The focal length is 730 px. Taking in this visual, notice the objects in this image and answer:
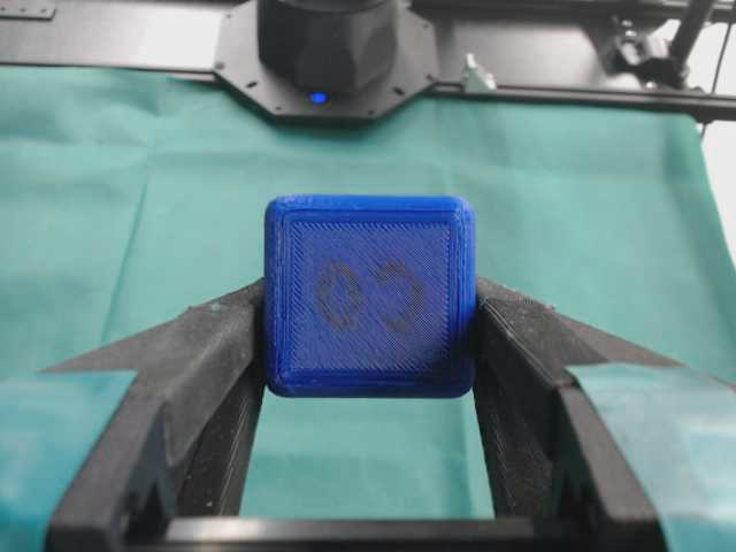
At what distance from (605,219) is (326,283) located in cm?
48.2

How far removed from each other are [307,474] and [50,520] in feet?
1.176

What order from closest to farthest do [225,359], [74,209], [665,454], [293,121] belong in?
[665,454] < [225,359] < [74,209] < [293,121]

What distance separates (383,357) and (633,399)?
0.058 metres

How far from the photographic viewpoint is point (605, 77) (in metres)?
0.699

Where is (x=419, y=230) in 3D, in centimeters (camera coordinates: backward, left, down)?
(-14.5, -1.3, -0.8)

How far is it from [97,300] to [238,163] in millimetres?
163

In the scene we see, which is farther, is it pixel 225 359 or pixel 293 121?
pixel 293 121

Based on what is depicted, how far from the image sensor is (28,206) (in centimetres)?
55.0

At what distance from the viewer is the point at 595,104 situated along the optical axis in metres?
0.663

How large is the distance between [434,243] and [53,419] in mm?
80

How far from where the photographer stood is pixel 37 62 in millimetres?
653

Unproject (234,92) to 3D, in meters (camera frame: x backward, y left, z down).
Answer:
(-0.632, 0.104, -0.155)

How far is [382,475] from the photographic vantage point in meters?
0.433

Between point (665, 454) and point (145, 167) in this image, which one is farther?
point (145, 167)

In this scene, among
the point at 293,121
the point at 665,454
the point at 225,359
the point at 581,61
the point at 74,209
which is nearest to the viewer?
the point at 665,454

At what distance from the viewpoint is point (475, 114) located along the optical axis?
647 millimetres

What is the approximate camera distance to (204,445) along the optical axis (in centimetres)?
12.8

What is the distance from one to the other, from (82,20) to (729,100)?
24.34 inches

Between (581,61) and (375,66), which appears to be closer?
(375,66)

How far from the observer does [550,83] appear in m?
0.683

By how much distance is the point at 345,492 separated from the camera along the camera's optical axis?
1.397ft

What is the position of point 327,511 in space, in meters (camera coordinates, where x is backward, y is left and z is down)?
(-0.418, 0.016, 0.137)
